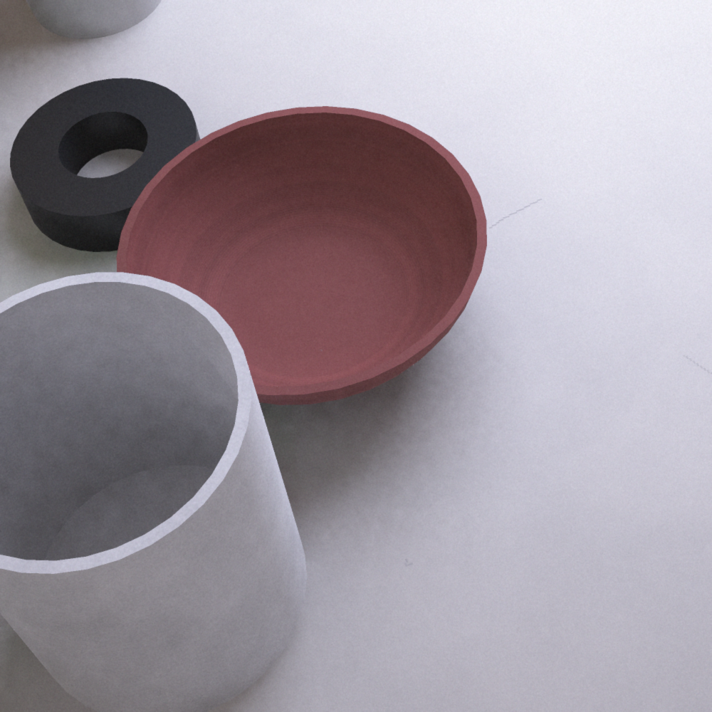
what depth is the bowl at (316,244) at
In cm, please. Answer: 42.7 centimetres
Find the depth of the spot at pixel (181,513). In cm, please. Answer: 27.0 centimetres
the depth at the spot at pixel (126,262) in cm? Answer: 39.1 centimetres
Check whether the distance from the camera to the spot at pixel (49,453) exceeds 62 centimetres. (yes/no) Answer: no
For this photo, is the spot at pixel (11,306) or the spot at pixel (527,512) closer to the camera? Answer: the spot at pixel (11,306)
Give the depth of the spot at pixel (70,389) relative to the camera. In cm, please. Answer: 34.0 centimetres
